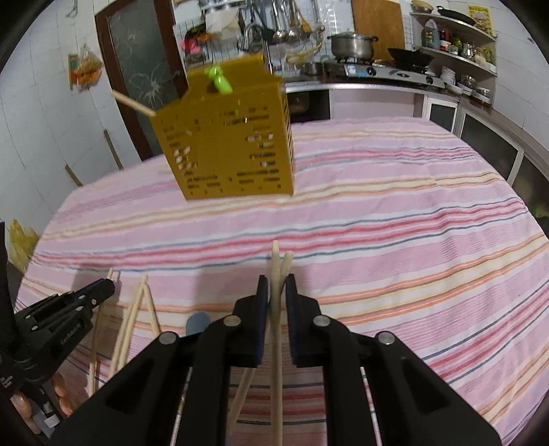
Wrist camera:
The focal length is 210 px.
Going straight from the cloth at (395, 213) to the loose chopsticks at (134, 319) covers 11.2 inches.
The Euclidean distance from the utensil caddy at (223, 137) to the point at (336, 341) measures 8.3 inches.
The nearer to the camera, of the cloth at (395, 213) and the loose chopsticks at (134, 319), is the loose chopsticks.
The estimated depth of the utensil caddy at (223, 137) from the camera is 8.1 inches.
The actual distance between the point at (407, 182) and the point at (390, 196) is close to 1.7 inches.
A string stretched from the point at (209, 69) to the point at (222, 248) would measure 8.5 inches.
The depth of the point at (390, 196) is 8.4 inches.
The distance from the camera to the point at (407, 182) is 8.9 inches.
